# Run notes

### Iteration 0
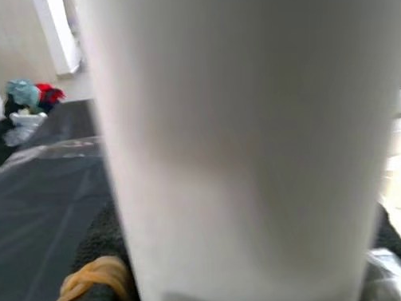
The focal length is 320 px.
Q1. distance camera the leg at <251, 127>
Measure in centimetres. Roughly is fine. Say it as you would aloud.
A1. Five centimetres.

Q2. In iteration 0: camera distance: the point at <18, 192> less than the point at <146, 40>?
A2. No.


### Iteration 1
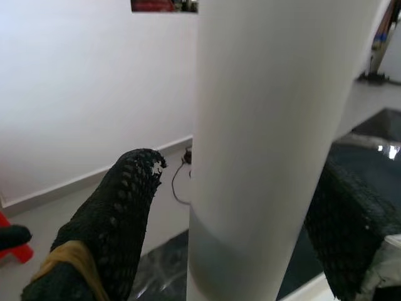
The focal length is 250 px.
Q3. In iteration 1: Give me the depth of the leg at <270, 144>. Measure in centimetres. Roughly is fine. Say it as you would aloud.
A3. Six centimetres.

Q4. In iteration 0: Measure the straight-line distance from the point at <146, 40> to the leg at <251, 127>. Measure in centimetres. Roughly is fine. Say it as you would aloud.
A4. Three centimetres.

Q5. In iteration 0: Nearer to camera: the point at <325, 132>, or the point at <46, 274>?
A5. The point at <325, 132>.

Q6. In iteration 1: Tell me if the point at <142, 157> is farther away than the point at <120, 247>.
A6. Yes.

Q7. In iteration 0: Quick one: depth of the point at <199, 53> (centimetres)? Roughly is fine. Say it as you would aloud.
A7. Six centimetres.

